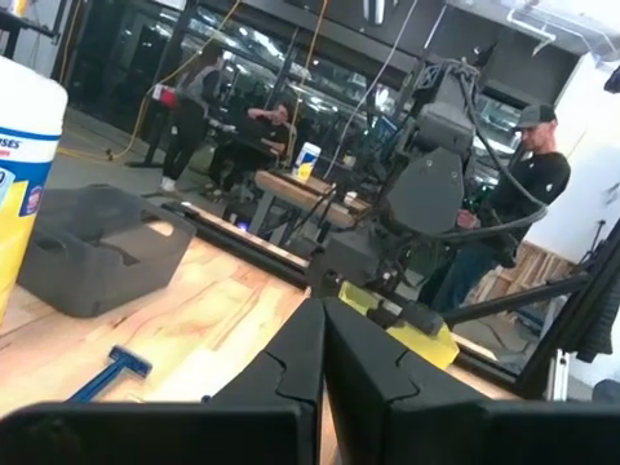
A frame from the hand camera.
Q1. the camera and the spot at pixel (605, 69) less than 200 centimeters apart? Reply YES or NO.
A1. NO

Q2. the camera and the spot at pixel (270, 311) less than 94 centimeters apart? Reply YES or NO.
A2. YES

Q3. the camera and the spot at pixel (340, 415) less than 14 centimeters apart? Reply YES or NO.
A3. YES

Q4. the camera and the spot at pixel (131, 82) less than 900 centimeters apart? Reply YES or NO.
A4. YES

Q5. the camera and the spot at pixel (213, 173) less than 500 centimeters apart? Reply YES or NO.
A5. YES

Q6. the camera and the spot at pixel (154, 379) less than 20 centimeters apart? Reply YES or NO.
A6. NO

